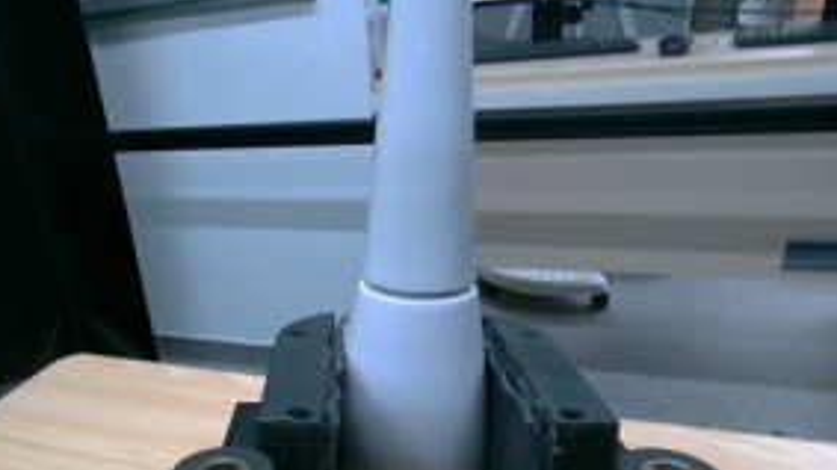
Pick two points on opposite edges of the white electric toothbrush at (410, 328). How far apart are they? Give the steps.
Actual size ~ 1.8 cm
Edge pixels: (350, 325), (480, 332)
Size in pixels = sqrt((480 - 350)**2 + (332 - 325)**2) = 130 px
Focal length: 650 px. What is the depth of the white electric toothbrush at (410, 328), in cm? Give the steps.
Depth = focal length * actual size / size in pixels = 650 * 1.8 / 130 = 9.0 cm
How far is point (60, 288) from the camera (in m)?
1.424
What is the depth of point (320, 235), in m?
1.526
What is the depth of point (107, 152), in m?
1.291
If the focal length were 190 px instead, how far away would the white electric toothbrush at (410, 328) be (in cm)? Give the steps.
Depth = focal length * actual size / size in pixels = 190 * 1.8 / 130 = 2.6 cm
